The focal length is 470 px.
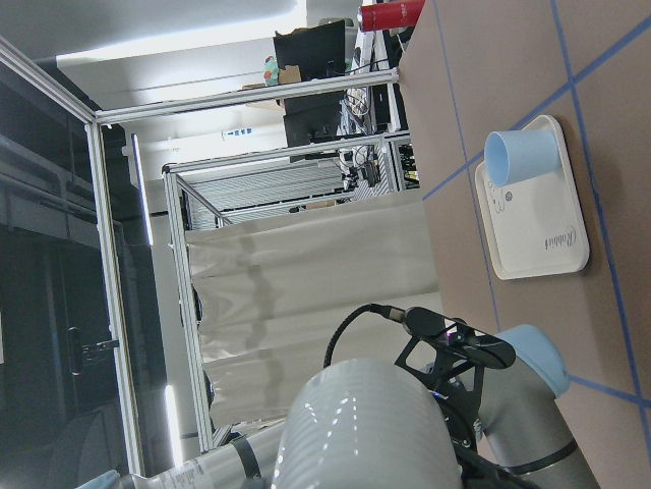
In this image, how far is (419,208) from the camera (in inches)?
78.04

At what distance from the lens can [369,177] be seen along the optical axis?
2.29 meters

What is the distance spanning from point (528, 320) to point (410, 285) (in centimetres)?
114.0

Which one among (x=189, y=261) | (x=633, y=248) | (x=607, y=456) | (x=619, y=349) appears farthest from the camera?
(x=189, y=261)

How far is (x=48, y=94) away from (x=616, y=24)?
119.7 centimetres

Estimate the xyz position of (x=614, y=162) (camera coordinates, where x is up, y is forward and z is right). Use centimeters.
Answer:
(9.3, 54.2, 33.2)

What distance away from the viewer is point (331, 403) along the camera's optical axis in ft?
0.85

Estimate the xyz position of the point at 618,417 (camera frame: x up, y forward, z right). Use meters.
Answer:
(-0.227, 0.611, 0.381)

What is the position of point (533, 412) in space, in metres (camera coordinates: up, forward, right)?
(-0.166, 0.461, 0.203)

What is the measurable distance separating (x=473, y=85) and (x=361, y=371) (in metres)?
0.77

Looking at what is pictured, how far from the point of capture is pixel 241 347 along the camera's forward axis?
1.92 m

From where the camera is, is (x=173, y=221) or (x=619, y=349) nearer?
(x=619, y=349)

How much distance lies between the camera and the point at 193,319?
6.326ft

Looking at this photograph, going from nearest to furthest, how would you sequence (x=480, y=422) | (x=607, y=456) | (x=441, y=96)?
(x=480, y=422) < (x=607, y=456) < (x=441, y=96)

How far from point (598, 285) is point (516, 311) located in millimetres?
268

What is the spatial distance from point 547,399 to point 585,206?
27.4cm

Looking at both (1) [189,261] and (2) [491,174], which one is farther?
(1) [189,261]

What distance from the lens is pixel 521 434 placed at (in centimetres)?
46.0

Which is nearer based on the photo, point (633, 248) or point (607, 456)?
point (633, 248)

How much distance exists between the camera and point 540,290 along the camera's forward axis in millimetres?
767

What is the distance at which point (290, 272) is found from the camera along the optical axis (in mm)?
1959

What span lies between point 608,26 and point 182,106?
1142 mm

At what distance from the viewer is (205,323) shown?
1932mm
